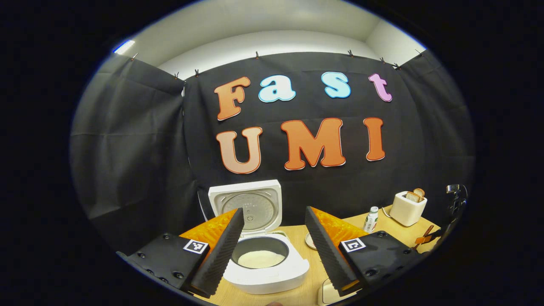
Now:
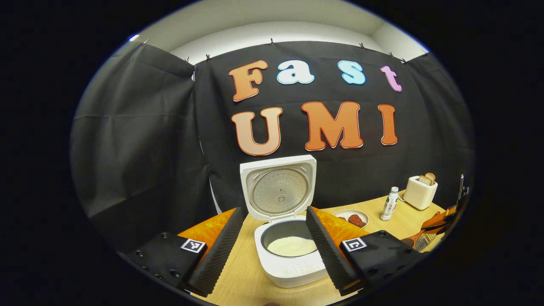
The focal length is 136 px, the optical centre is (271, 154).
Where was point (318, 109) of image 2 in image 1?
[298, 128]
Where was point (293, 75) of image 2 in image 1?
[274, 91]
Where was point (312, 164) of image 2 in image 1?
[276, 190]
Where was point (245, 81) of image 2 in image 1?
[229, 99]
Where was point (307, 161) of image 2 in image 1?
[272, 186]
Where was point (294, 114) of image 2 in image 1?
[274, 133]
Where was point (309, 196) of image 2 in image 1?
[278, 216]
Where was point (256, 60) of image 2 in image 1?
[240, 77]
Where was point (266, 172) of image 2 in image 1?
[232, 195]
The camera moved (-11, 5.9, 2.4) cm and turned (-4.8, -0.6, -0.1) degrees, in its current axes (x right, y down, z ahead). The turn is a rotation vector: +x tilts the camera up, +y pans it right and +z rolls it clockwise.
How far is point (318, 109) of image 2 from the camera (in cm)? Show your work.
Same point in image 1: (298, 128)
Lens distortion: too large to triangulate
Depth ≈ 70.9 cm
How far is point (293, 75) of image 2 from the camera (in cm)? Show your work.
Same point in image 1: (274, 91)
Lens distortion: too large to triangulate
Depth ≈ 71.8 cm
